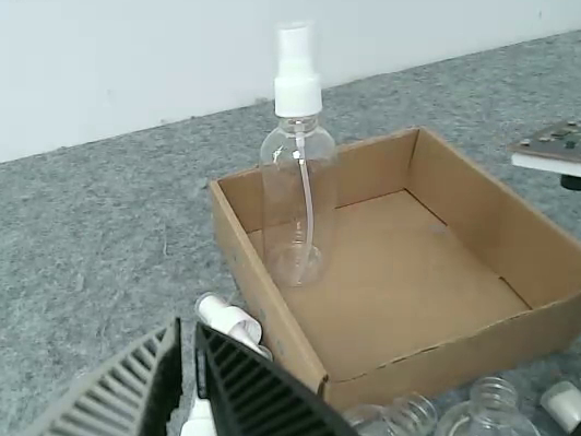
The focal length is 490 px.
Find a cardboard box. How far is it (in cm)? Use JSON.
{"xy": [450, 285], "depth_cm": 36.4}
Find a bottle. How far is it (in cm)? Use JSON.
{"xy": [297, 153], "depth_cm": 30.3}
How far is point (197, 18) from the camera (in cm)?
52.8
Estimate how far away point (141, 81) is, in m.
0.553
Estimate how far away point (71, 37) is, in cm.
50.1
